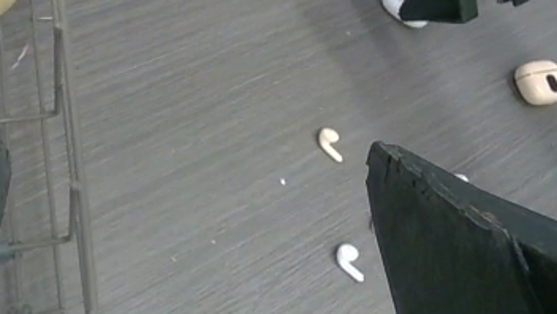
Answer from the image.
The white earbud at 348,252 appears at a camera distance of 50cm.
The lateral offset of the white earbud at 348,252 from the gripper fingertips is 12cm to the right.
